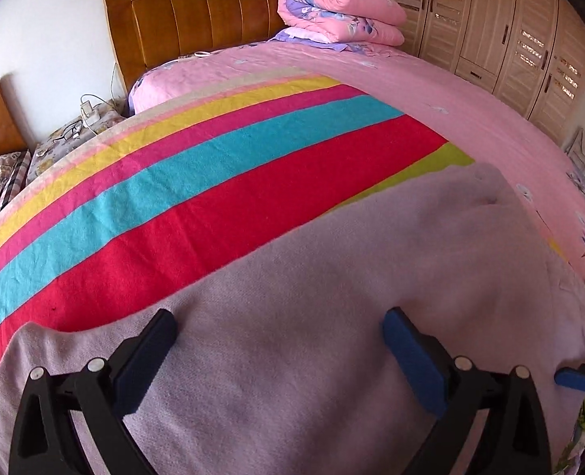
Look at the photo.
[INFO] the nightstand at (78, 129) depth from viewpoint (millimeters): 690
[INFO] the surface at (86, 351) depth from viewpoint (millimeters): 84
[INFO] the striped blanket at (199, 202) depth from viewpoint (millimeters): 163
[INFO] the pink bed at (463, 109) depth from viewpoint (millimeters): 613
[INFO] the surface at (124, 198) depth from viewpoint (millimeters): 164
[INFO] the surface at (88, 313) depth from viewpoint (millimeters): 109
